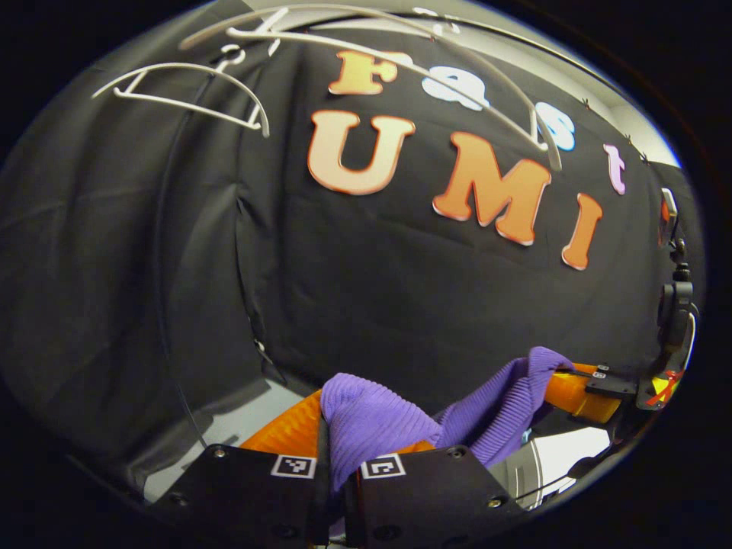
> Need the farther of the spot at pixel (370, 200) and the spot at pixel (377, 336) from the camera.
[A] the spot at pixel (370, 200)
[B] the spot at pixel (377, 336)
[B] the spot at pixel (377, 336)
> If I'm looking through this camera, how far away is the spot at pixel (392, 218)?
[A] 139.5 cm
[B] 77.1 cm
[B] 77.1 cm
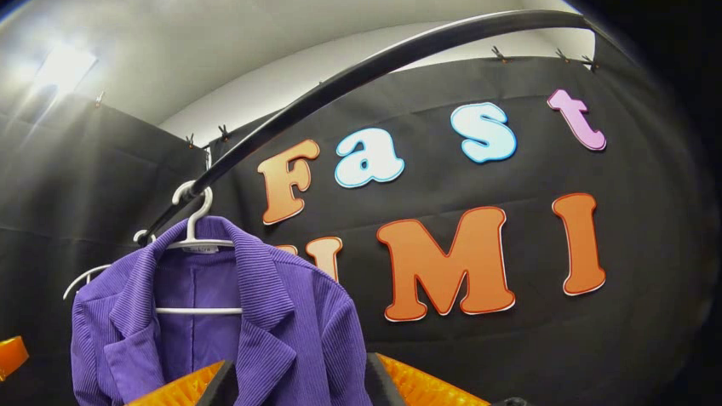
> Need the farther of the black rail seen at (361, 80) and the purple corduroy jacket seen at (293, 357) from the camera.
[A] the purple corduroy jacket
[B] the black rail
[A] the purple corduroy jacket
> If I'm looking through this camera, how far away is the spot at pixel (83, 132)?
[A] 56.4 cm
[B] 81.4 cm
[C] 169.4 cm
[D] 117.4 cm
[A] 56.4 cm
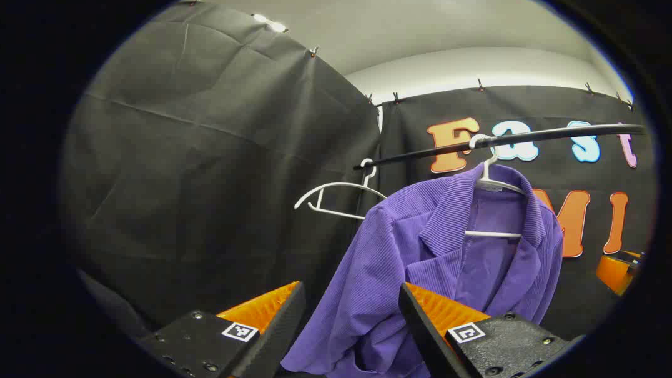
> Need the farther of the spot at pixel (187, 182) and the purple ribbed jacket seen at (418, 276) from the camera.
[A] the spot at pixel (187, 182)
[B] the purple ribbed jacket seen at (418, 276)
[A] the spot at pixel (187, 182)
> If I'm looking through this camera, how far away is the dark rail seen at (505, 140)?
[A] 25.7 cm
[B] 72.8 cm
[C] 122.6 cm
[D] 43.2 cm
[A] 25.7 cm
